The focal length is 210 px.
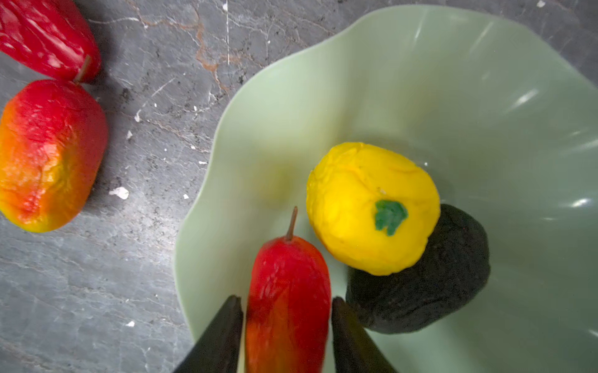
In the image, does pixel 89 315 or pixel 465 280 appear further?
pixel 89 315

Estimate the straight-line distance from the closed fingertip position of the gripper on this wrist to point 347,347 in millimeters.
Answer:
33

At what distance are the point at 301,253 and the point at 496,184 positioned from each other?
0.132m

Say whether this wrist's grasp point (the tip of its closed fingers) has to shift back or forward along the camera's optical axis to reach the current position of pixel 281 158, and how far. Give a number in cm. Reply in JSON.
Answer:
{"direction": "forward", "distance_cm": 2.0}

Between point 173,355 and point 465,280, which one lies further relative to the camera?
point 173,355

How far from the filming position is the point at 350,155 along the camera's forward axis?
10.7 cm

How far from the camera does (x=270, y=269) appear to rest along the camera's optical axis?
8.2cm

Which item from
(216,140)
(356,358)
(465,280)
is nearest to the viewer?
(356,358)

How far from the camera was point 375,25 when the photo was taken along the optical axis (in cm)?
8.7

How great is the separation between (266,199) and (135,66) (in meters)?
0.127

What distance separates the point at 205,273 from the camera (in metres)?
0.102

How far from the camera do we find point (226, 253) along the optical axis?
0.108 metres

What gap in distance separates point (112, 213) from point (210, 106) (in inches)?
3.91

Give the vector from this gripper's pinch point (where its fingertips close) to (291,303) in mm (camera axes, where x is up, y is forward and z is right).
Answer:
(10, -18, 1)

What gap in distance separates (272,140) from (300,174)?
0.102 ft

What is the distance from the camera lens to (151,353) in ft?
0.515

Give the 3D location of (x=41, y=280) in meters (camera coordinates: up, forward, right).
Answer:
(-0.064, 0.150, -0.178)

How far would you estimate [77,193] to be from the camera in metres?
0.127

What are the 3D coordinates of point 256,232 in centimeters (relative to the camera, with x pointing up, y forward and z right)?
(-2.5, 11.9, -1.9)

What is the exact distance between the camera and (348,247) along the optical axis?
101 millimetres

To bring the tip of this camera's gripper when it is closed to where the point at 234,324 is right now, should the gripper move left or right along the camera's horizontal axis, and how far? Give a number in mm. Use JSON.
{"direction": "left", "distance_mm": 20}

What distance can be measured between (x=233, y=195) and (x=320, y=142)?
0.054m

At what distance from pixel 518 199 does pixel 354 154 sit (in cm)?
10.7

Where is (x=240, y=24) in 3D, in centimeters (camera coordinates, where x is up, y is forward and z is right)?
(10.4, 14.5, -3.4)

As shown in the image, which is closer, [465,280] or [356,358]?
[356,358]

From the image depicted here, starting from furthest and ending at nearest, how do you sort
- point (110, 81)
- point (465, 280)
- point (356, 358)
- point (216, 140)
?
point (110, 81) → point (465, 280) → point (216, 140) → point (356, 358)

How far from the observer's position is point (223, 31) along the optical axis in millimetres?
145
